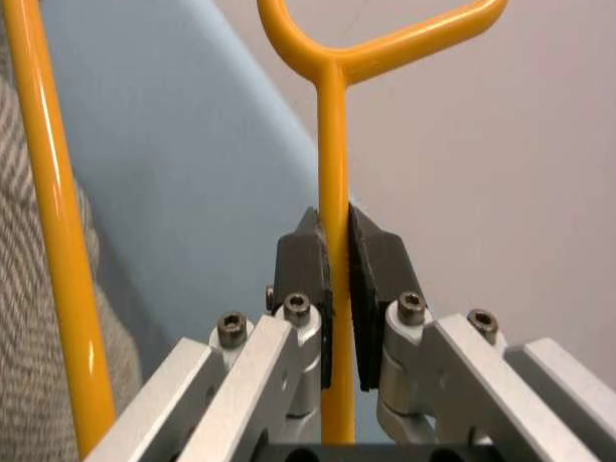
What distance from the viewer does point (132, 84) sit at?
2.201 feet

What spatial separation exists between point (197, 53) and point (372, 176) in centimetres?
38.3

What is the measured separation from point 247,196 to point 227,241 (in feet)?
0.230

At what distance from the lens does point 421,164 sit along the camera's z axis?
0.630 metres

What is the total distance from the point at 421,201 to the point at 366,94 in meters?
0.196

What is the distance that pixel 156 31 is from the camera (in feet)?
2.148

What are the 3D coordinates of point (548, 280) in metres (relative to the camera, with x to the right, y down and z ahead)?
(0.408, 0.063, 0.558)

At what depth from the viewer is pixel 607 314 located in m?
0.530

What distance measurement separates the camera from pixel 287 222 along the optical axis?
1.816 feet

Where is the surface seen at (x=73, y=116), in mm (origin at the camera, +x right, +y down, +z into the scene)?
(-530, -195, 725)

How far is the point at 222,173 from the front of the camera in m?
0.593

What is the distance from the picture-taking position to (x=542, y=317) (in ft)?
1.838

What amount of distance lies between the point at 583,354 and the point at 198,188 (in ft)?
2.282

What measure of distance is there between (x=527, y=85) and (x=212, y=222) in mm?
586

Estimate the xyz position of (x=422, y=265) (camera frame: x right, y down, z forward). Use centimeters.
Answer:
(21.8, 4.9, 62.9)

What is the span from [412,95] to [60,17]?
0.811 metres

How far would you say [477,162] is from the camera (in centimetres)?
59.7

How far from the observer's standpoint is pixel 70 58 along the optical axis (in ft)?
2.417
